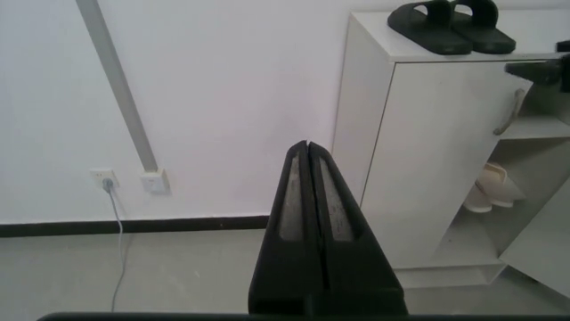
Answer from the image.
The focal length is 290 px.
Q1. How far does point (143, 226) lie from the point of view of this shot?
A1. approx. 93.7cm

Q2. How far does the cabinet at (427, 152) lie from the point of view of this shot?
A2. approx. 49.8cm

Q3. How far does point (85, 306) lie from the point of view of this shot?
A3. approx. 80.7cm

